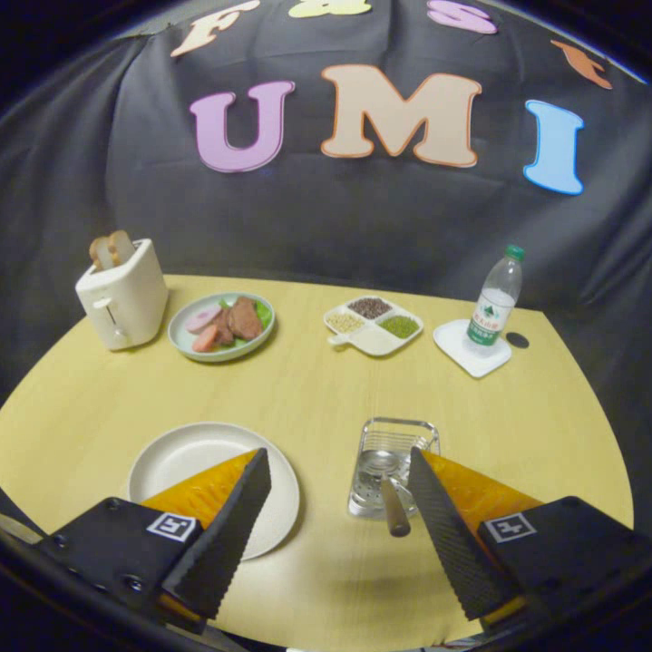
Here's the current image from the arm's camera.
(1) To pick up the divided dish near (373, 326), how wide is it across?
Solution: 17.4 centimetres
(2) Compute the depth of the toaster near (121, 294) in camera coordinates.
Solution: 40.2 centimetres
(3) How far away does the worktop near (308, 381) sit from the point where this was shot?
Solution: 44.9 centimetres
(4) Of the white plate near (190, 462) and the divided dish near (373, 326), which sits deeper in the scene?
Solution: The divided dish
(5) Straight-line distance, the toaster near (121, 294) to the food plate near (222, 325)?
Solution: 20.7 centimetres
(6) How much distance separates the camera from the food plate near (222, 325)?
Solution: 50.6 centimetres
